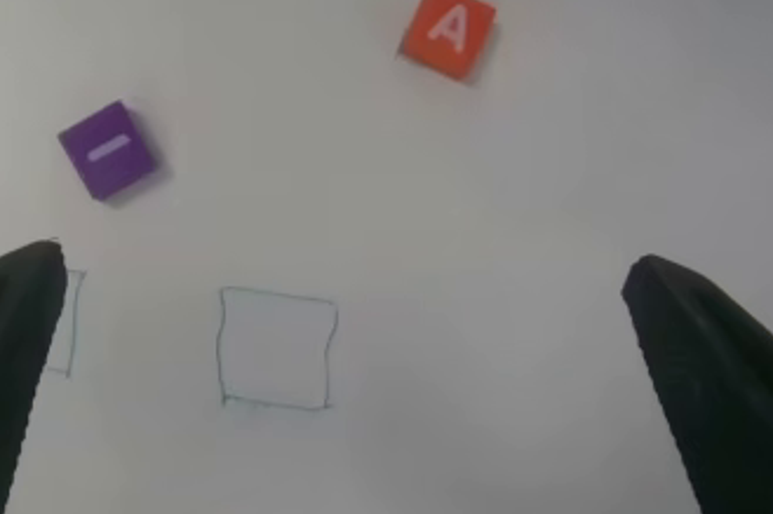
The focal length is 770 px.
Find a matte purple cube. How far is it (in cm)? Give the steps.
Location: (106, 146)
Endpoints: (89, 119), (128, 186)
Size in pixels = √((128 - 89)² + (186 - 119)²) = 78 px
Physical size ≈ 3.1 cm
Distance from the camera = focal length × physical size / size in pixels = 770 × 3.1 / 78 = 30.6 cm
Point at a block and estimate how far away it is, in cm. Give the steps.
Location: (445, 41)
Endpoints: (416, 16), (483, 46)
Size in pixels = √((483 - 416)² + (46 - 16)²) = 73 px
Physical size ≈ 3.0 cm
Distance from the camera = focal length × physical size / size in pixels = 770 × 3.0 / 73 = 31.6 cm
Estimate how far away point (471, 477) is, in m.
0.33
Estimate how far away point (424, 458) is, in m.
0.33
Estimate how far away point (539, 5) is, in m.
0.33
